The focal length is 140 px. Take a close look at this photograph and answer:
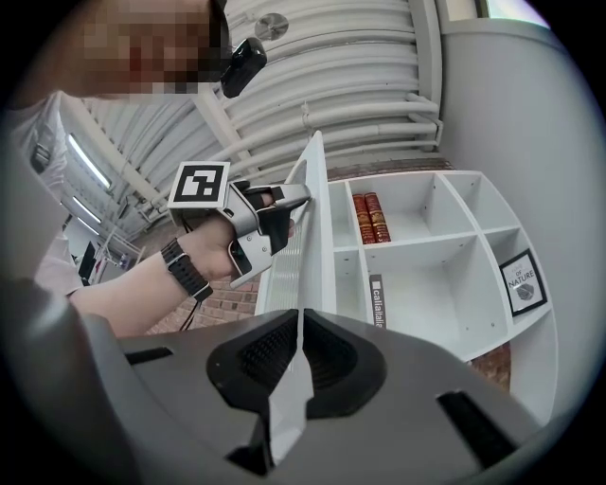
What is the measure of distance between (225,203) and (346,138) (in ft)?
3.56

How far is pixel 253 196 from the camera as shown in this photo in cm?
17.5

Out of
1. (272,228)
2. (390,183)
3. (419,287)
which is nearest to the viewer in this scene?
(272,228)

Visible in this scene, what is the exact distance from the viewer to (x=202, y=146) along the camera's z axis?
1.25 meters

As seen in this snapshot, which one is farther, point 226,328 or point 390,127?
point 390,127

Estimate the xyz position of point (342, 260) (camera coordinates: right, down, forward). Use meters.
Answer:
(0.123, 0.062, 0.438)

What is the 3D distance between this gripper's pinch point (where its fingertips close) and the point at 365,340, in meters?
0.06

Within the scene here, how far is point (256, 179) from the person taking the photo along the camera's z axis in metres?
1.30

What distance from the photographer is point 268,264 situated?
175mm

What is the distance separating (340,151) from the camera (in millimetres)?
991

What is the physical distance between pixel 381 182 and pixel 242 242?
591mm

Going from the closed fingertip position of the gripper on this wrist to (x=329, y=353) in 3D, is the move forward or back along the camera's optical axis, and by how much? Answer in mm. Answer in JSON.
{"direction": "back", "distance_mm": 33}

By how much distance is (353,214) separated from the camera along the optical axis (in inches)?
17.55

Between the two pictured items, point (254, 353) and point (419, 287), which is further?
point (419, 287)

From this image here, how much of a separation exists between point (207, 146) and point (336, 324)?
6.444 ft

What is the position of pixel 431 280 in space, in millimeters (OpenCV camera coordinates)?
(507, 158, 444)

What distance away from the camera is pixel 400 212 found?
648mm

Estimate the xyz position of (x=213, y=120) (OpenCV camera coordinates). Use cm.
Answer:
(-78.6, -105.6, 90.8)

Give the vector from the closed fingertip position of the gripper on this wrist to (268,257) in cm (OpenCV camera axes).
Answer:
(-3.7, -3.3, 7.0)

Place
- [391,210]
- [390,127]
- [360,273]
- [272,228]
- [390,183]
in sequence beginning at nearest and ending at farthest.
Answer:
[272,228] → [360,273] → [390,183] → [391,210] → [390,127]

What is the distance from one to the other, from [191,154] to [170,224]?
1.09 m

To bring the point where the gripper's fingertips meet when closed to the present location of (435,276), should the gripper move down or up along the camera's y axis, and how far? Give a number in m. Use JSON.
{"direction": "down", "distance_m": 0.088}

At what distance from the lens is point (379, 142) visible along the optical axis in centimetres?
91.2

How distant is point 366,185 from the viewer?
0.54 meters

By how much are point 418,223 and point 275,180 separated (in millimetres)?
1209

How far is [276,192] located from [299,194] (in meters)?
0.04
